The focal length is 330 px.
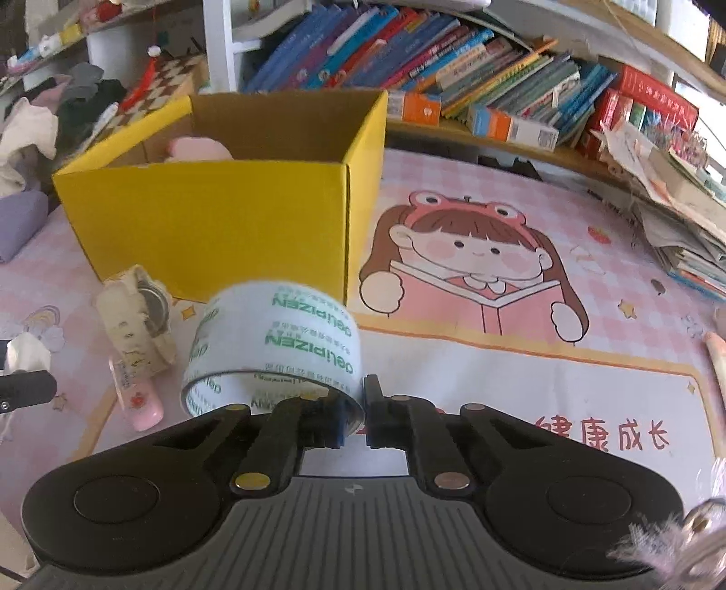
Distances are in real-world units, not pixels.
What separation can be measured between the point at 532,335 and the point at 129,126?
39.8 cm

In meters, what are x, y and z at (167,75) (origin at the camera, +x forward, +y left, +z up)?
(0.439, 0.329, 0.405)

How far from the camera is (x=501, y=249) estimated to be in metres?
0.304

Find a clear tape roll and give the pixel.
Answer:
[277,340]

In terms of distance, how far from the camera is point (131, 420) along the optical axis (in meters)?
0.157

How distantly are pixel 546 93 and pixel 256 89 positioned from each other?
1.658 ft

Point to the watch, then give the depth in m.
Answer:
(137, 313), 0.142 m

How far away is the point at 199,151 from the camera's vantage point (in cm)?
29.0

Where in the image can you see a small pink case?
[142, 402]

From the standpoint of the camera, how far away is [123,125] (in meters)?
0.404

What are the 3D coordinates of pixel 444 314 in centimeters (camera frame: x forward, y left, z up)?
(24.5, -6.9, -0.9)

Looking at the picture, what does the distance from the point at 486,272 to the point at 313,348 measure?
8.54 inches

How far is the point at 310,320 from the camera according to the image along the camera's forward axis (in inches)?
4.63

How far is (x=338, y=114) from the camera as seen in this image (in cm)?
31.3

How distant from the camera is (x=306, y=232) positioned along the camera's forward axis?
0.178 m

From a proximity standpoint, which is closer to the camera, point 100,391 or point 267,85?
point 100,391

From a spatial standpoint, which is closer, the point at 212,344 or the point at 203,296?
the point at 212,344

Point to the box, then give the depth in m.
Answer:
(218, 217), 0.179 m

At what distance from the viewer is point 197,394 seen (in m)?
0.124

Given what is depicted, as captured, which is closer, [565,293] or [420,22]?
[565,293]

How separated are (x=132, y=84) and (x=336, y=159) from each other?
0.720 meters
